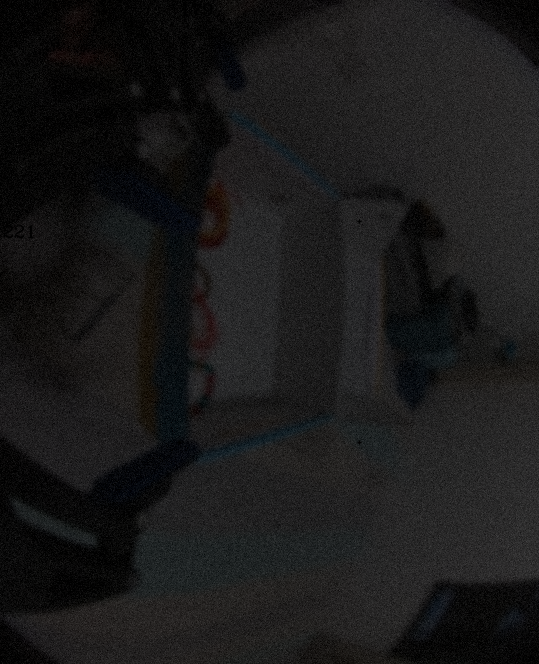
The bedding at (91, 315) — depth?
21.5 cm.
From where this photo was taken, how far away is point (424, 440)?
99.7 cm.
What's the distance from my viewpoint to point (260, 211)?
38.7 cm.
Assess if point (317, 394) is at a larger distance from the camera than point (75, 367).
Yes.
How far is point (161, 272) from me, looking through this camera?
22.3 cm.
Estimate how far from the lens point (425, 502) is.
81.5 cm.
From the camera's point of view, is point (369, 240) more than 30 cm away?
Yes.
